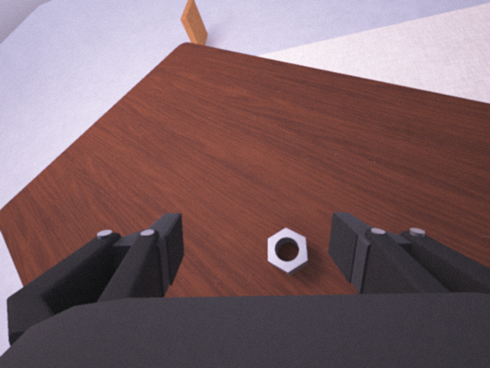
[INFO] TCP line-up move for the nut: Right: 27 mm / down: 50 mm
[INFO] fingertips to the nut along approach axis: 79 mm
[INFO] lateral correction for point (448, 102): Right
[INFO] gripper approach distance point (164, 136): 243 mm
